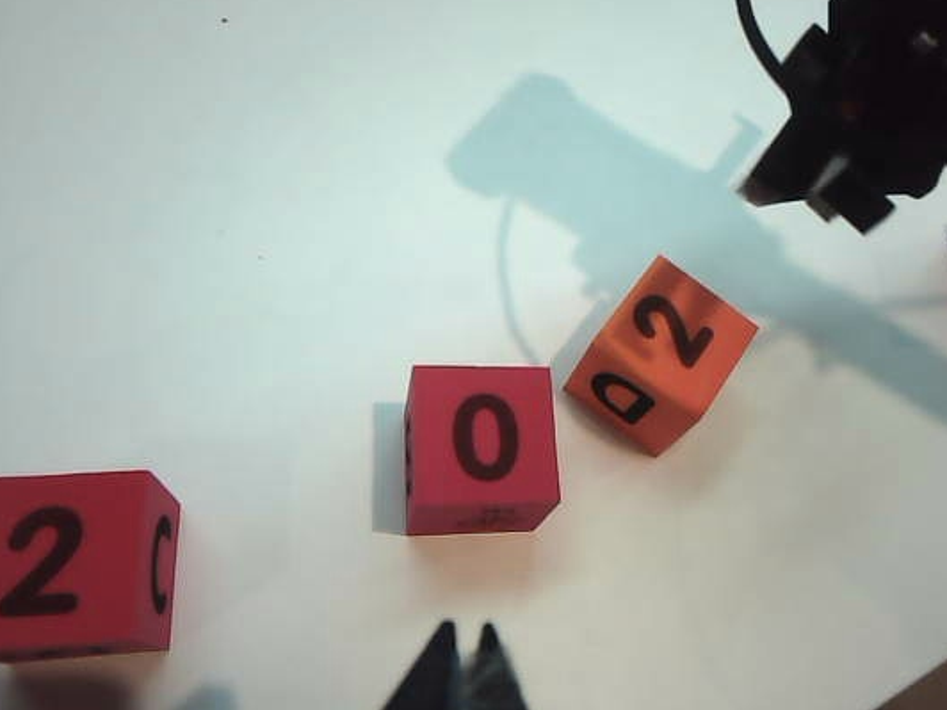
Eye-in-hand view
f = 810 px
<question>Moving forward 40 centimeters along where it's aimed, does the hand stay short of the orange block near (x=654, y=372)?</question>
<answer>No.</answer>
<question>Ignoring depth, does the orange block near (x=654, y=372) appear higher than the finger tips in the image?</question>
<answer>Yes.</answer>
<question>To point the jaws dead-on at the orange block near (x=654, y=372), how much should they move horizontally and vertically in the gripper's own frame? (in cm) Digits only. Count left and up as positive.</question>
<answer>-4.9, -8.1</answer>
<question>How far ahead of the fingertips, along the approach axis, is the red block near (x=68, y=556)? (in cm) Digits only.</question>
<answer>11.2</answer>
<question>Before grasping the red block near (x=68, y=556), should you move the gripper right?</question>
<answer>No.</answer>
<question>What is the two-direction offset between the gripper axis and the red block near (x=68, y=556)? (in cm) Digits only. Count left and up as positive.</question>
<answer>13.2, -9.5</answer>
